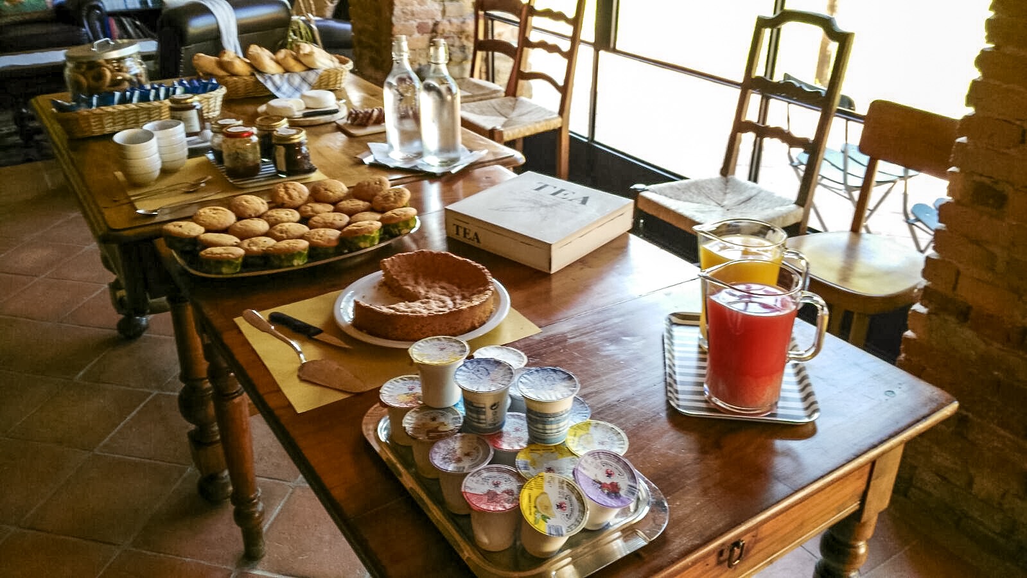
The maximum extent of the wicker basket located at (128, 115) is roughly 0.4 m.
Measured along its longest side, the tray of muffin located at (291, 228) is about 0.4 m.
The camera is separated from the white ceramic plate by 1.6 m.
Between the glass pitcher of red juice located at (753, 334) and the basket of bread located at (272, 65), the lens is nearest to the glass pitcher of red juice.
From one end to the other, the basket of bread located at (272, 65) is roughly 0.4 m.
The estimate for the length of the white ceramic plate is 0.3 m.
